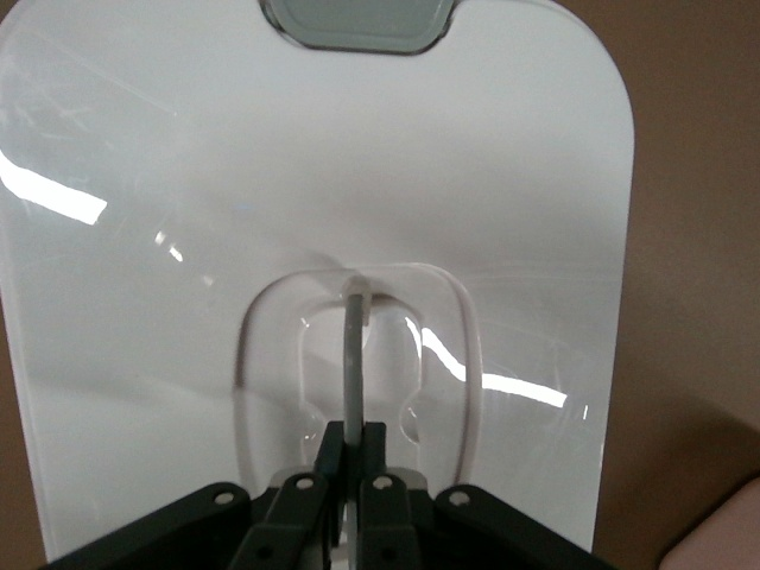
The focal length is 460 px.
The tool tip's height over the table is 24.2 cm.
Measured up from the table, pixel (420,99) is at 20.9 cm.
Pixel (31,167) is 20.5 cm above the table.
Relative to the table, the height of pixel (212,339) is 22.5 cm.
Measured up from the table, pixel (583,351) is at 18.1 cm.
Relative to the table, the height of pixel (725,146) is 0.0 cm.
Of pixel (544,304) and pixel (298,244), pixel (298,244) is higher.
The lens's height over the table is 37.7 cm.
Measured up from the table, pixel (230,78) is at 20.0 cm.
